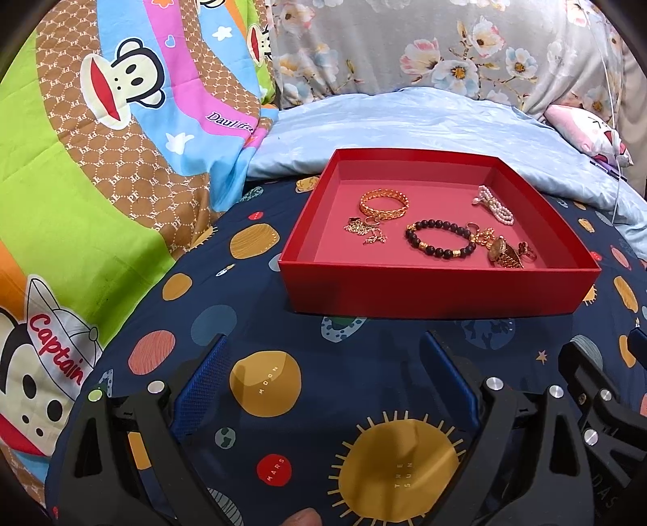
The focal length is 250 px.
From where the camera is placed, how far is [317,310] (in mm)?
169

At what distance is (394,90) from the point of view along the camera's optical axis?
0.864 metres

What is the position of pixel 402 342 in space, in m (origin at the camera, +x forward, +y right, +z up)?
(0.148, 0.050, -0.051)

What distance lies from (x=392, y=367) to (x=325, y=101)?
956 millimetres

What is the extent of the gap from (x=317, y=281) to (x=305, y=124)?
535 mm

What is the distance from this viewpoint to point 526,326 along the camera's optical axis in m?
0.132

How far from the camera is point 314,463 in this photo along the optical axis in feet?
0.319

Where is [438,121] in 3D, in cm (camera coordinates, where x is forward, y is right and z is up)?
(51.2, 29.4, 36.1)

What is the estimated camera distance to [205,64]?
0.436 meters

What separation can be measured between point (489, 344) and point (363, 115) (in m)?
0.647

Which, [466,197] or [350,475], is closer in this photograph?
[350,475]

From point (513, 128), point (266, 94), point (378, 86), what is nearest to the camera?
point (513, 128)

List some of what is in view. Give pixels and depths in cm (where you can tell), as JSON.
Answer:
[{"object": "cartoon monkey blanket", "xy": [101, 161]}, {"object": "gold chain bracelet", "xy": [383, 203]}, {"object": "red tray", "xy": [437, 289], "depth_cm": 13.5}, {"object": "dark beaded bracelet", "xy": [440, 239]}]

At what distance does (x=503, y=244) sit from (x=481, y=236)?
41mm

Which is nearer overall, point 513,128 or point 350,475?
point 350,475

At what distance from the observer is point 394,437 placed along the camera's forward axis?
0.101 meters

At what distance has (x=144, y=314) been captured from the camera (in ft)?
0.629

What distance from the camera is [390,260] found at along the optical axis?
207mm
